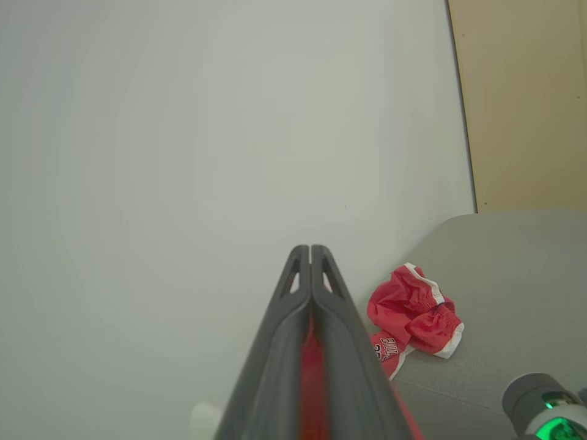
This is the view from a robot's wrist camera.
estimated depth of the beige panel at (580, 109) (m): 1.366
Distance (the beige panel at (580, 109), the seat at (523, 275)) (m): 1.370
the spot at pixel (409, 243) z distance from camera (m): 1.105
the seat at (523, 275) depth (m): 0.660
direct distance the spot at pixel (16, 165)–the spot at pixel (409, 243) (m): 1.082
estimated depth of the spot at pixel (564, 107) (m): 1.392
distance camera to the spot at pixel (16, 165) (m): 0.368
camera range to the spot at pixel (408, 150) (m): 1.106
